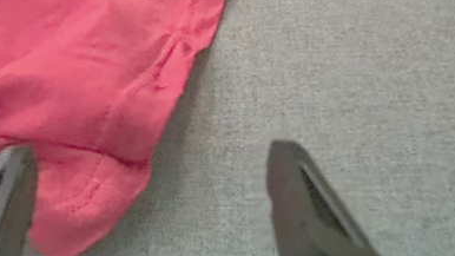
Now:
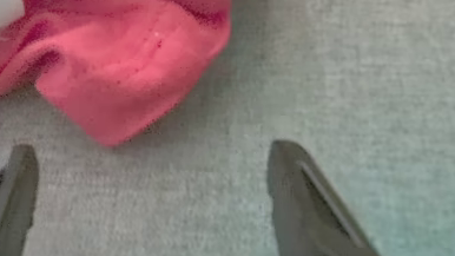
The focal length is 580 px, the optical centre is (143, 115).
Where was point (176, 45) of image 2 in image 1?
[109, 188]
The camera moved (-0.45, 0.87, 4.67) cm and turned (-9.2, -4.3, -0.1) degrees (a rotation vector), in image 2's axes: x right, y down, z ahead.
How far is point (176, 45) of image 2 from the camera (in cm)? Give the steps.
Match in image 1: (109, 188)
Lens distortion: small
With the camera's turn undone = (109, 188) rotated by (9.2, 4.3, 0.1) degrees = (153, 94)
Disparity in y = 94 − 45 = 49 px
Pixels from centre = 94 − 115 = -21 px
Depth = (focal length × move down − pixels from centre × move ahead) ÷ disparity = (580 × 0.87 − (-21) × 4.67) ÷ 49 = (504.6 − (-98.07)) ÷ 49 = 602.67 ÷ 49 = 12.3 cm
